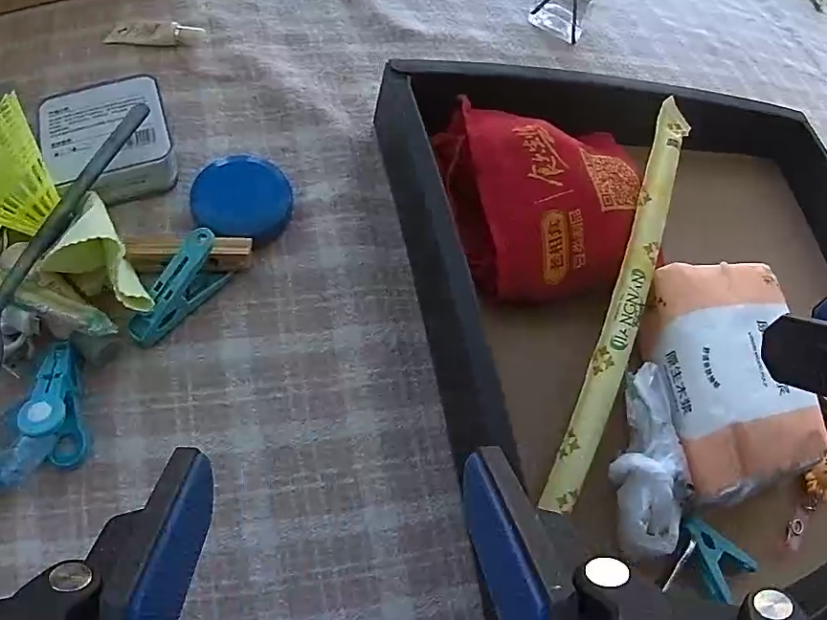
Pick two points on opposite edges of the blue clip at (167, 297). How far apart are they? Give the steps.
Physical size ≈ 4.6 cm
Edges: (130, 335), (206, 259)
Size in the image = √((206 - 130)² + (335 - 259)²) = 107 px
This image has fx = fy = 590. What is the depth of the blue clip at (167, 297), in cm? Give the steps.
Depth = focal length · physical size / size in the image = 590 · 4.6 / 107 = 25.4 cm
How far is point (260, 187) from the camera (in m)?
0.275
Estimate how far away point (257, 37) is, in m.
0.345
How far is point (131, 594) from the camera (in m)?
0.073
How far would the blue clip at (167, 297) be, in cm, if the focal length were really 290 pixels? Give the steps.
Depth = focal length · physical size / size in the image = 290 · 4.6 / 107 = 12.5 cm
